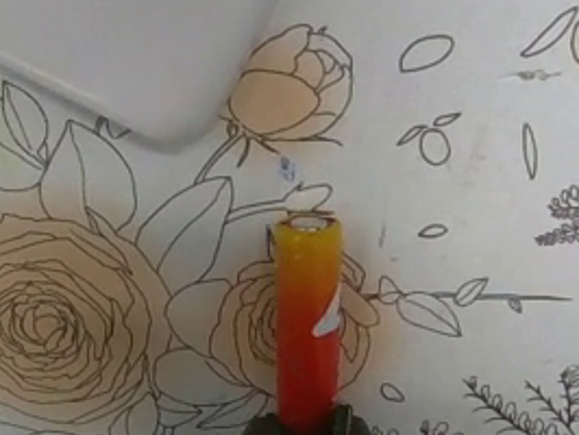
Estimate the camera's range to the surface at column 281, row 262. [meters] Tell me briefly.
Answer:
Roughly 0.130 m from the viewpoint.
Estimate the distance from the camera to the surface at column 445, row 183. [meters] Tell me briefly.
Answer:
Depth: 0.134 m.
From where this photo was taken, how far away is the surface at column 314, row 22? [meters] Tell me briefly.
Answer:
Looks like 0.128 m.
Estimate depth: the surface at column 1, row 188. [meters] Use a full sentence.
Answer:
The camera is 0.138 m from the surface at column 1, row 188.
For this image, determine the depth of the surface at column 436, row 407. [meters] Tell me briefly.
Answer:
The depth is 0.146 m.
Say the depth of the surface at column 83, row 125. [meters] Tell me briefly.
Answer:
Approximately 0.134 m.
